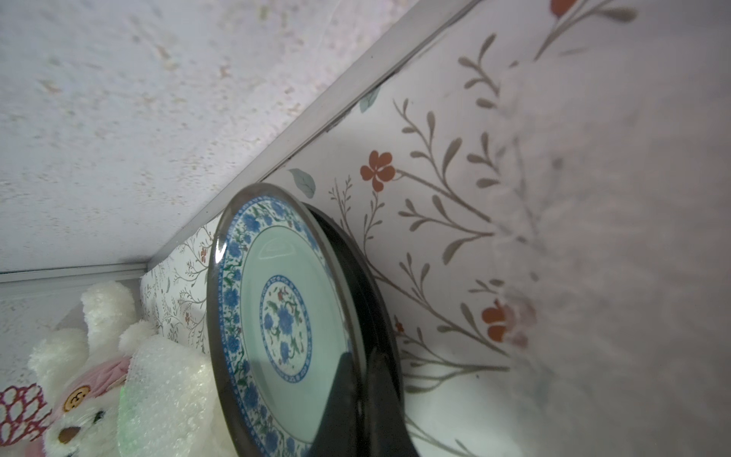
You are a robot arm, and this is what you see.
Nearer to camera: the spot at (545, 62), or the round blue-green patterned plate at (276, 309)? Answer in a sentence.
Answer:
Comparing how far the spot at (545, 62) and the round blue-green patterned plate at (276, 309) are from the camera, the nearer is the spot at (545, 62).
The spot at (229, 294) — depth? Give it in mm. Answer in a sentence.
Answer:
The depth of the spot at (229, 294) is 198 millimetres.
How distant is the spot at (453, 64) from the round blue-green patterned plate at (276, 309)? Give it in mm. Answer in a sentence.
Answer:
Between the round blue-green patterned plate at (276, 309) and the spot at (453, 64), the distance is 161 millimetres.
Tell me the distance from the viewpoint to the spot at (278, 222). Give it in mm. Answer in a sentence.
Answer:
The distance between the lens and the spot at (278, 222) is 159 millimetres.
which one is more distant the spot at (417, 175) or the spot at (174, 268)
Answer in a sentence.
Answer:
From the camera's viewpoint, the farther of the spot at (417, 175) and the spot at (174, 268) is the spot at (174, 268).
